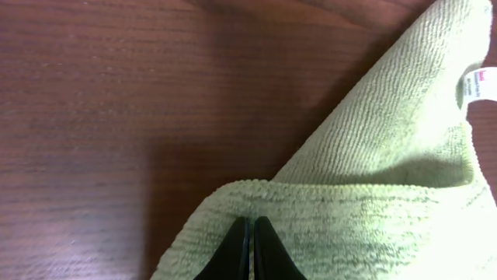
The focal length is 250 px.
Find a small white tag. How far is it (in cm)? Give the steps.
Position in the image: (480, 78)
Edge pixels: (479, 68), (479, 99)
Apparent size = 99 - 68 = 31 px
Physical size ~ 1.8 cm
Depth = focal length * physical size / apparent size = 250 * 1.8 / 31 = 14.5 cm
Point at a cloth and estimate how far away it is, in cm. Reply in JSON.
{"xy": [377, 203], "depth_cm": 11.1}
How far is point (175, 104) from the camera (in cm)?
11.6
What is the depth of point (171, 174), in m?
0.113
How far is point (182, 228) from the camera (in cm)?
11.3
